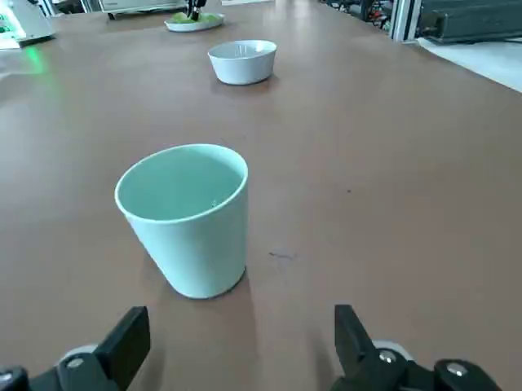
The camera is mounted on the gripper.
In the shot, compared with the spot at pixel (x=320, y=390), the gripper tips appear higher.
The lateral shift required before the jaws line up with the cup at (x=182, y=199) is 5cm left.
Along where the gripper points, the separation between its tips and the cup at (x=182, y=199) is 7cm.
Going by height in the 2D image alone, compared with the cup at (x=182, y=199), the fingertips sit lower.
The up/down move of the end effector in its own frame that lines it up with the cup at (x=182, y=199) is 4cm up.
